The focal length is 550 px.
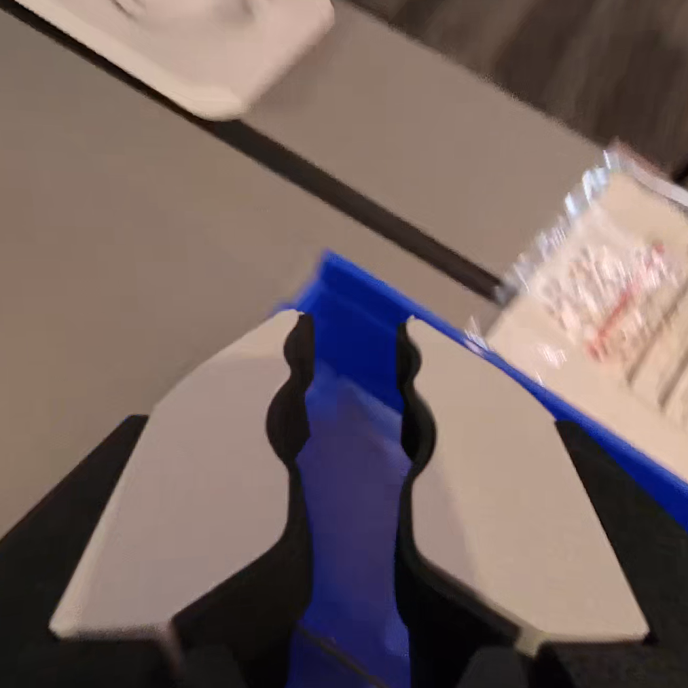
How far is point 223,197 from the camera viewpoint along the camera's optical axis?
15.14 inches

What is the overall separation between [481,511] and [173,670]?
4.3 centimetres

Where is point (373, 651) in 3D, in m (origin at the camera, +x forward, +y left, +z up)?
(0.286, -0.016, -0.166)

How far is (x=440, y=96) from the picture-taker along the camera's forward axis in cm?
44.6

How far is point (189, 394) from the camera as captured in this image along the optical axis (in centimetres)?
9.8

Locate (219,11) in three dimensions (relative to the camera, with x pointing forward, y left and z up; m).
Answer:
(0.440, 0.096, 0.257)

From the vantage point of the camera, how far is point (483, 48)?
152.3cm

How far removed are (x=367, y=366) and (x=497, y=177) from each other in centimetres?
20.5

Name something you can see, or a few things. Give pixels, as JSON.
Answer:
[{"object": "blue bin", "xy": [627, 456]}]

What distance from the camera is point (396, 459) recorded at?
0.328 m

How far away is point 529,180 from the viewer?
42.4 cm

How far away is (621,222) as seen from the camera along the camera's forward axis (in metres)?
0.420

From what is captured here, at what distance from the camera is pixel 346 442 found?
328 millimetres

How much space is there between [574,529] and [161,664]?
54 millimetres
